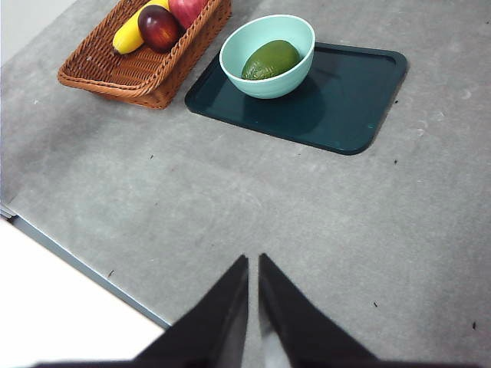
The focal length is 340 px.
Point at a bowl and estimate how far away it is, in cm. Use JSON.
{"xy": [229, 61], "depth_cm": 44.5}
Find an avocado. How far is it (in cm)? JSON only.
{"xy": [270, 58], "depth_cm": 42.3}
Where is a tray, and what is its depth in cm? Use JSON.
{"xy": [345, 99], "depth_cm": 42.3}
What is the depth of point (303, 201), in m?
0.368
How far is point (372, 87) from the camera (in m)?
0.422
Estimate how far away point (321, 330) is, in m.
0.075
